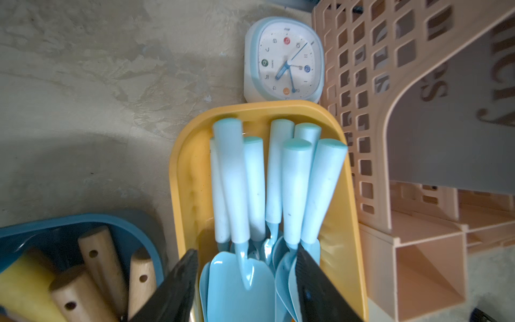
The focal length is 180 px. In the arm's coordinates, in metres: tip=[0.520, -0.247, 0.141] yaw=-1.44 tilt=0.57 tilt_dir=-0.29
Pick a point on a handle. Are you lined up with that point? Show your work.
Handle: pixel (331, 150)
Where the gripper would land: (231, 221)
Error right in the image ≈ 0.079 m
Error up in the image ≈ 0.057 m
Image right, in the arm's axes = (cos(yaw), sin(yaw)) = (cos(-1.44), sin(-1.44)) = (0.130, -0.991)
Image up, in the arm's axes = (-sin(yaw), cos(yaw)) = (0.991, 0.130)
Move = error right × image right + error up × image up = 0.079 × (0.130, -0.991) + 0.057 × (0.991, 0.130) = (0.067, -0.071) m
Target = tip + move = (0.520, -0.247) + (0.067, -0.071) = (0.587, -0.318) m
Length of the move = √(0.067² + (-0.071)²) = 0.098 m
Lined up (within 0.02 m)? 0.098 ≥ 0.02, so no
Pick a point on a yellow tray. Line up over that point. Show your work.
Yellow tray: pixel (333, 240)
Where the gripper would land: (231, 221)
Error right in the image ≈ 0.114 m
Error up in the image ≈ -0.031 m
Image right, in the arm's axes = (cos(yaw), sin(yaw)) = (cos(-1.44), sin(-1.44)) = (0.130, -0.991)
Image up, in the arm's axes = (-sin(yaw), cos(yaw)) = (0.991, 0.130)
Move = error right × image right + error up × image up = 0.114 × (0.130, -0.991) + (-0.031) × (0.991, 0.130) = (-0.016, -0.117) m
Target = tip + move = (0.520, -0.247) + (-0.016, -0.117) = (0.504, -0.364) m
Length of the move = √((-0.016)² + (-0.117)²) = 0.118 m
Lined up to begin with (within 0.02 m)? 0.118 ≥ 0.02, so no
